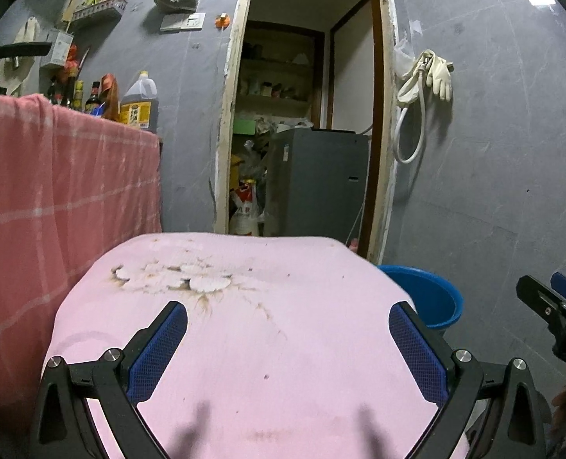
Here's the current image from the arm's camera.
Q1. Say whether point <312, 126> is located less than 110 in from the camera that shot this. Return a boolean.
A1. True

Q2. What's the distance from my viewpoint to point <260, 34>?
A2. 68.1 in.

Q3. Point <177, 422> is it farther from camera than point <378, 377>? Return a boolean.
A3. False

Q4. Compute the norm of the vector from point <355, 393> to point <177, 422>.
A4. 5.1 in.

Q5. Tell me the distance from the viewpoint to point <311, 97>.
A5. 78.8 in.

